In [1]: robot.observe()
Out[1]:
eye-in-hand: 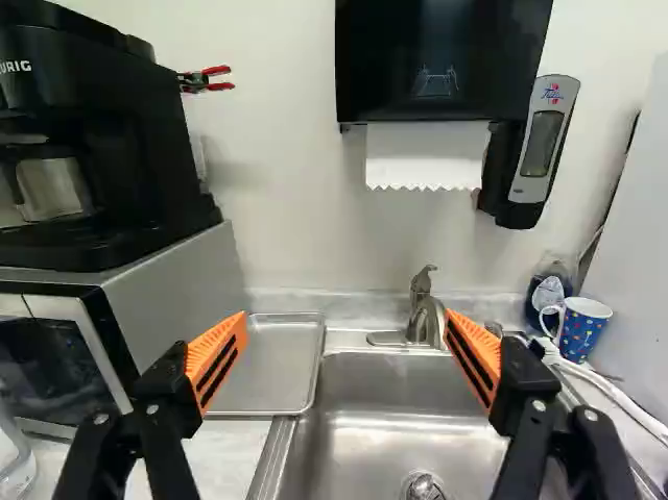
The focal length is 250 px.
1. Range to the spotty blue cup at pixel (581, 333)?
21.7 inches
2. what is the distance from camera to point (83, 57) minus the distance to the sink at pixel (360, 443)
-13.2 inches
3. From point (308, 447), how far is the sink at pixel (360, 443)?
7.9 inches
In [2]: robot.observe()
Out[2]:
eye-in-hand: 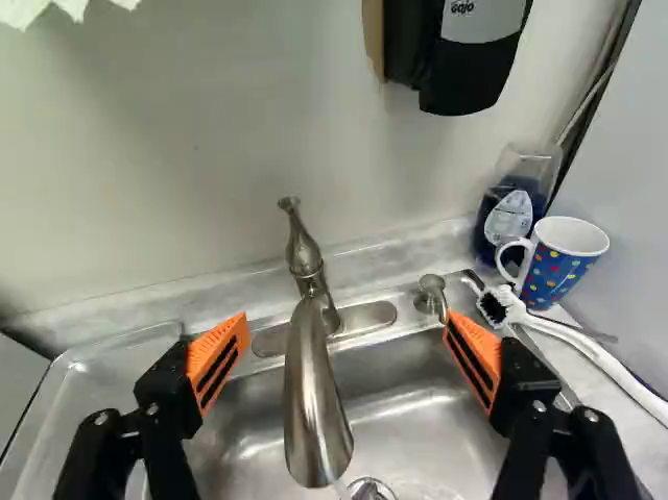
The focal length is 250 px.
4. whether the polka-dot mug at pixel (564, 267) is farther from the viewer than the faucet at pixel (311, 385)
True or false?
true
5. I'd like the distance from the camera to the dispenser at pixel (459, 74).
9.1 inches
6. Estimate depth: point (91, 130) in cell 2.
10.8 inches
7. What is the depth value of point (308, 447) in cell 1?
19.5 inches
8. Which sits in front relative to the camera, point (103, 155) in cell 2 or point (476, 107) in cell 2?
point (476, 107) in cell 2
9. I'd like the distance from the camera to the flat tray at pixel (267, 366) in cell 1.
24.7 inches
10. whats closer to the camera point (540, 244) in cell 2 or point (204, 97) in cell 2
point (204, 97) in cell 2
